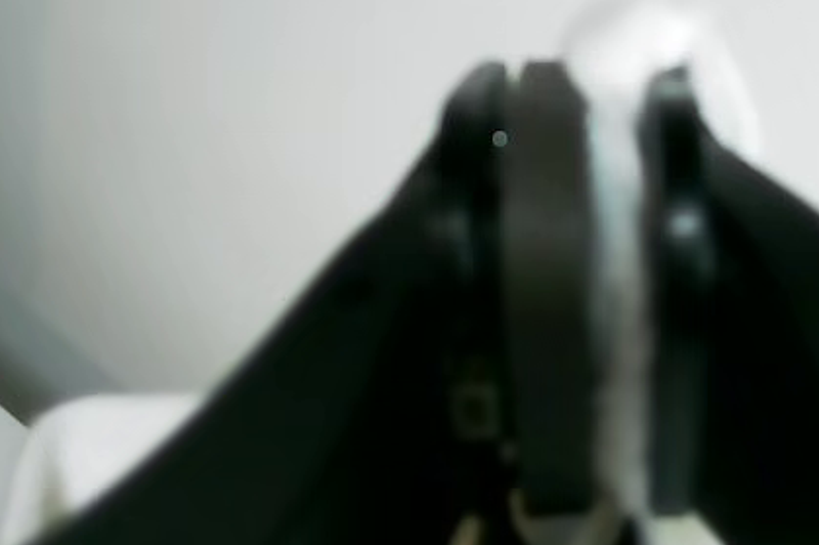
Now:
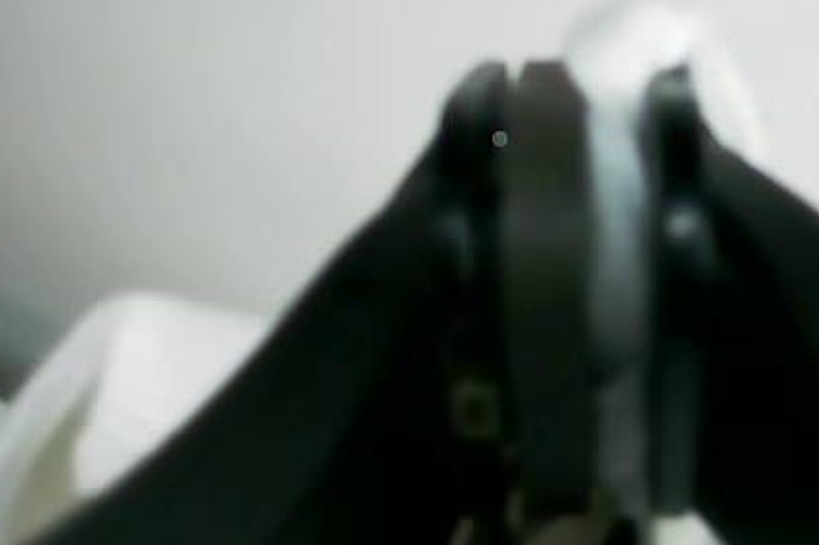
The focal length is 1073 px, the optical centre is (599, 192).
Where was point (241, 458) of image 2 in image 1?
on the gripper
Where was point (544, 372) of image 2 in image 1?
on the gripper
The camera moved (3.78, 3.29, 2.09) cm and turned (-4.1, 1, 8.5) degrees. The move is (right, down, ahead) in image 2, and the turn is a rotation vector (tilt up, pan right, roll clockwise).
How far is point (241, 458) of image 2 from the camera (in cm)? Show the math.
Same point in image 1: it moves with the camera, so can't triangulate
Depth ≈ 6.8 cm
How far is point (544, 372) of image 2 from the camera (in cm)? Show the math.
Same point in image 1: it moves with the camera, so can't triangulate
Depth ≈ 9.6 cm
